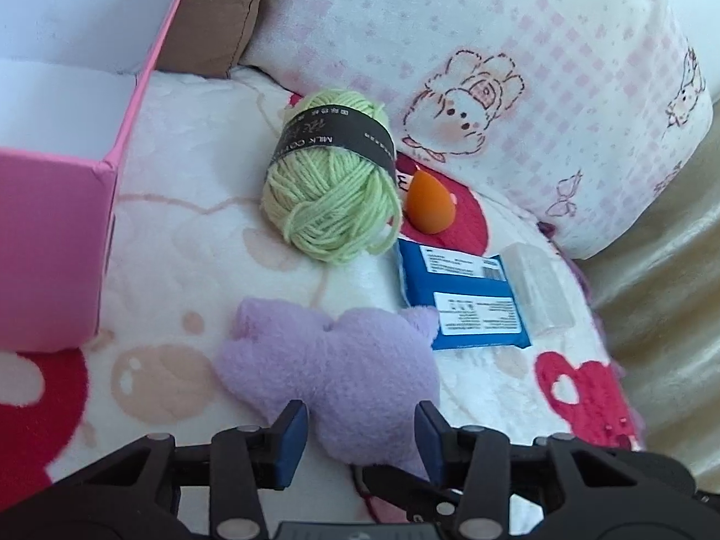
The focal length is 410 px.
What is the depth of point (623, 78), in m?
0.334
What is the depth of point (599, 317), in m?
0.747
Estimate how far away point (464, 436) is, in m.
0.106
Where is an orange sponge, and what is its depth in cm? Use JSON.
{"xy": [427, 210], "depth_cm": 31.8}
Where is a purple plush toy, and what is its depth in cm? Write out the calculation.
Position in the image: (336, 365)
Endpoints: (221, 382), (439, 393)
Apparent span = √((439 - 221)² + (393 - 382)²) = 218 px
Real span ≈ 9.3 cm
Depth = focal length · real span / apparent span = 410 · 9.3 / 218 = 17.5 cm
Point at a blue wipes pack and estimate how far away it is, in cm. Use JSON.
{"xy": [463, 299], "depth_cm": 28.5}
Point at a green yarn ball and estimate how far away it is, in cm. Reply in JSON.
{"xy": [333, 199], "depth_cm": 20.4}
